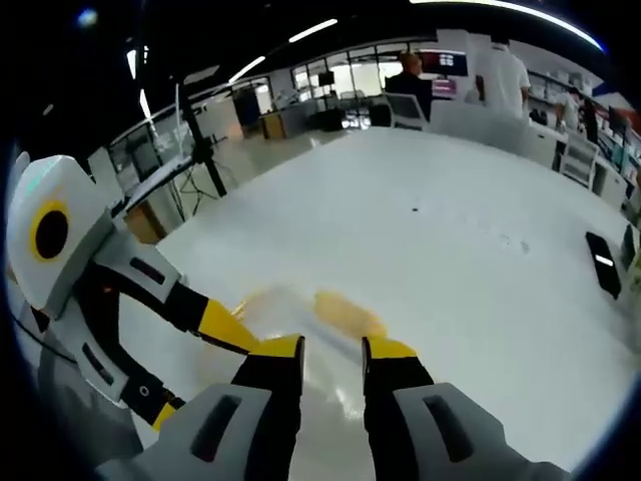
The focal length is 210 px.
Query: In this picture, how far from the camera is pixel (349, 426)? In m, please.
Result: Close to 0.135 m.
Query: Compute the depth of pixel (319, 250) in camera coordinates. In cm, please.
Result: 31.3 cm.
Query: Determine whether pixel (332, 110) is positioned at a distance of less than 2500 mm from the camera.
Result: no
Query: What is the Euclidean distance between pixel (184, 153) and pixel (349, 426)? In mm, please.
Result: Somewhere around 711 mm.
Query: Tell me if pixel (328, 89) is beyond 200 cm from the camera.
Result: yes
